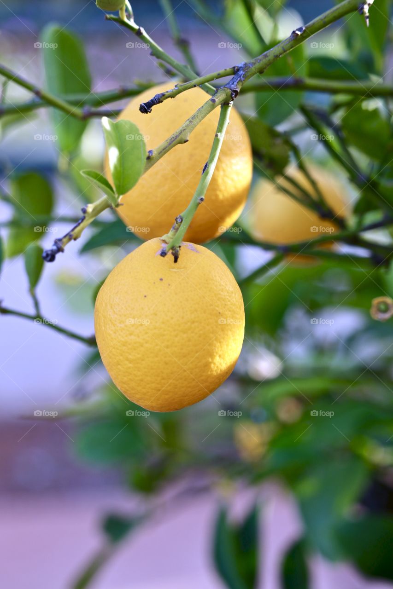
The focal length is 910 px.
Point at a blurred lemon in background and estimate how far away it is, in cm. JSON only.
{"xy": [186, 169], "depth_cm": 42.9}
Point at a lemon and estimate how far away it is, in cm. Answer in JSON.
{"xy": [168, 326], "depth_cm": 36.6}
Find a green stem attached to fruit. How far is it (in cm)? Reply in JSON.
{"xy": [200, 190], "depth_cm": 34.6}
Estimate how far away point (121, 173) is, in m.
0.35
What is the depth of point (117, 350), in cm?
37.8
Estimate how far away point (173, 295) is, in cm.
36.7
